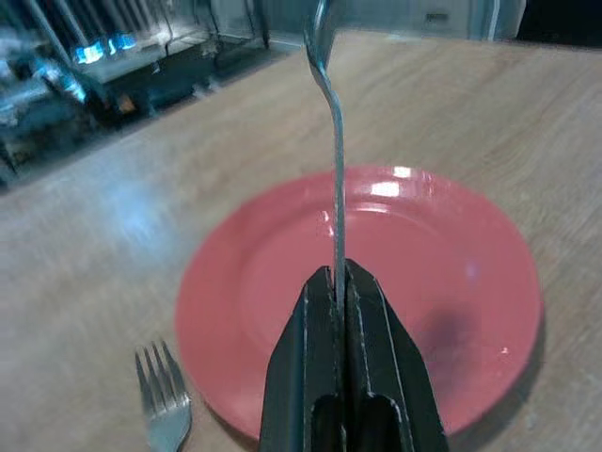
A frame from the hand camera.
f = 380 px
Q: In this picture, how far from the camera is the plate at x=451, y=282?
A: 9.2 in
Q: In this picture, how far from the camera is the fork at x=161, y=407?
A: 8.7 in
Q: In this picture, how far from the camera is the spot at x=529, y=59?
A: 18.3 in
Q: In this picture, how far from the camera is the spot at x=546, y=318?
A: 8.5 in
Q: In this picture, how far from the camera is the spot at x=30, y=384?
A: 10.1 in
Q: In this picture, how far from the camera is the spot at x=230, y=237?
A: 11.8 in
